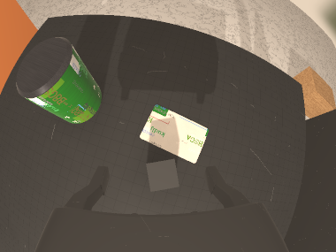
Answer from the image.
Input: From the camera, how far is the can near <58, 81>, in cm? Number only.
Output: 10.3
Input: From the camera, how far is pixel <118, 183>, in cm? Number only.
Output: 18.7
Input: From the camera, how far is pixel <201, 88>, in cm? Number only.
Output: 23.2
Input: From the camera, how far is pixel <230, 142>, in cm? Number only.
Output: 21.8
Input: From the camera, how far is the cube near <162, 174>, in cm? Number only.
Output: 16.5
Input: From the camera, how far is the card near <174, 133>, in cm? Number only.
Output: 21.0
